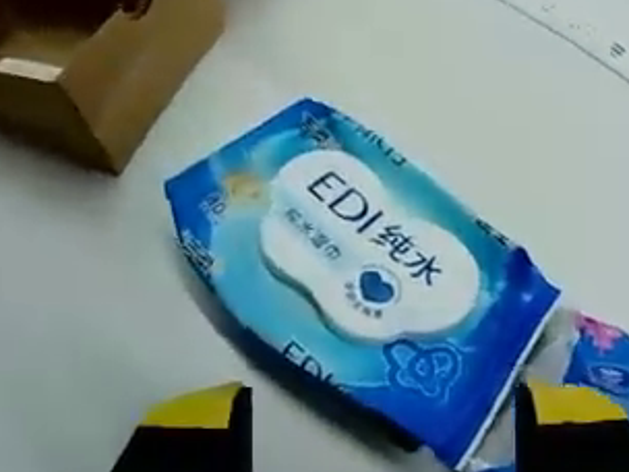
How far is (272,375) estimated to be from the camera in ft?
0.702

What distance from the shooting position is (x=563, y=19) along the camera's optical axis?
32.6cm

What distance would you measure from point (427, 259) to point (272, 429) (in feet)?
0.371

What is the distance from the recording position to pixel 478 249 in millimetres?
196

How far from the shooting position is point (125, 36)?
22.5 cm

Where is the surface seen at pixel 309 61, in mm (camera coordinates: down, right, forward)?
(-130, -6, 308)

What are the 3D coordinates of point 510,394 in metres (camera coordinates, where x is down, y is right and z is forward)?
(0.070, 0.081, 0.166)

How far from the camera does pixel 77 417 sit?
0.207 m

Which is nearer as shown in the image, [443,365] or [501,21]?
[443,365]

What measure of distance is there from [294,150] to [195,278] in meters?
0.091

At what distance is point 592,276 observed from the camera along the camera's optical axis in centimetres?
22.2

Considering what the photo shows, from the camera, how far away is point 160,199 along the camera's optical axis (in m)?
0.263

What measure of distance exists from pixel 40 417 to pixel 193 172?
175 millimetres

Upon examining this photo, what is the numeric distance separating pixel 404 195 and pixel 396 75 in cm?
13.1

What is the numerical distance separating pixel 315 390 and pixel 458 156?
0.167m

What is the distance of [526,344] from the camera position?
0.168m

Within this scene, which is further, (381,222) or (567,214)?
(567,214)

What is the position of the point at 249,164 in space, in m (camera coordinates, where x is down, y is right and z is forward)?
(-0.035, -0.033, 0.216)

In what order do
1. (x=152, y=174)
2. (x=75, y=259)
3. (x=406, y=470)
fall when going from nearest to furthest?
(x=406, y=470) < (x=75, y=259) < (x=152, y=174)

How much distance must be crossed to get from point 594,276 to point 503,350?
0.103m

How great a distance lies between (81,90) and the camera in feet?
0.692

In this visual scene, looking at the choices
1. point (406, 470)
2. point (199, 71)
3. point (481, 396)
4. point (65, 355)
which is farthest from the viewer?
point (199, 71)

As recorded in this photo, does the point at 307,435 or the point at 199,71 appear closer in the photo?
the point at 307,435
